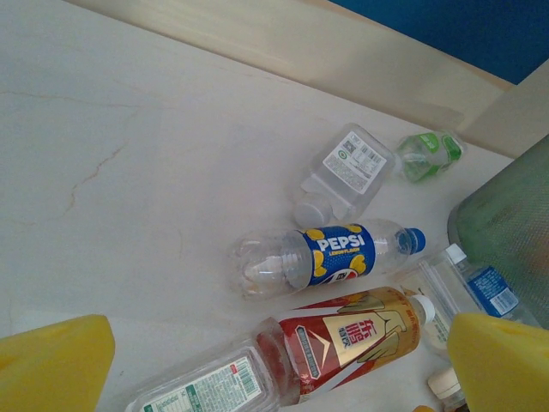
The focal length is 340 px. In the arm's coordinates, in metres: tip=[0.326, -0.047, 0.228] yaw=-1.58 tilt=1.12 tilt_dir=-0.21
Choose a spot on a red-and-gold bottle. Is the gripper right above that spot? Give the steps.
Red-and-gold bottle: pixel (343, 339)
Where the gripper would land: (184, 397)
Error right in the picture ≈ 0.115 m
Error up in the picture ≈ 0.044 m
Picture right, in the arm's axes = (cos(yaw), sin(yaw)) = (cos(-1.58), sin(-1.58)) = (-0.009, -1.000)
Picture up, in the arm's axes = (-sin(yaw), cos(yaw)) = (1.000, -0.009)
Move = error right · picture right + error up · picture up = 0.115 · (-0.009, -1.000) + 0.044 · (1.000, -0.009) = (0.043, -0.115) m
Goal = tip + move = (0.326, -0.047) + (0.043, -0.115) = (0.369, -0.162) m
Length of the move = √(0.043² + (-0.115)²) = 0.123 m
Lined up (within 0.02 m)? 0.123 ≥ 0.02, so no
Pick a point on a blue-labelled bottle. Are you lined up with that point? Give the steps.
Blue-labelled bottle: pixel (480, 287)
Where the gripper would land: (184, 397)
Error right in the picture ≈ 0.308 m
Error up in the picture ≈ 0.120 m
Picture right, in the arm's axes = (cos(yaw), sin(yaw)) = (cos(-1.58), sin(-1.58)) = (-0.009, -1.000)
Picture up, in the arm's axes = (-sin(yaw), cos(yaw)) = (1.000, -0.009)
Move = error right · picture right + error up · picture up = 0.308 · (-0.009, -1.000) + 0.120 · (1.000, -0.009) = (0.117, -0.309) m
Goal = tip + move = (0.326, -0.047) + (0.117, -0.309) = (0.443, -0.356) m
Length of the move = √(0.117² + (-0.309)²) = 0.330 m
Lined up (within 0.02 m)? 0.330 ≥ 0.02, so no
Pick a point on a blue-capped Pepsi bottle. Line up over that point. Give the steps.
Blue-capped Pepsi bottle: pixel (330, 257)
Where the gripper would land: (184, 397)
Error right in the picture ≈ 0.115 m
Error up in the picture ≈ 0.119 m
Picture right, in the arm's axes = (cos(yaw), sin(yaw)) = (cos(-1.58), sin(-1.58)) = (-0.009, -1.000)
Picture up, in the arm's axes = (-sin(yaw), cos(yaw)) = (1.000, -0.009)
Move = error right · picture right + error up · picture up = 0.115 · (-0.009, -1.000) + 0.119 · (1.000, -0.009) = (0.118, -0.116) m
Goal = tip + move = (0.326, -0.047) + (0.118, -0.116) = (0.444, -0.163) m
Length of the move = √(0.118² + (-0.116)²) = 0.165 m
Lined up to begin with (within 0.02 m)? 0.165 ≥ 0.02, so no
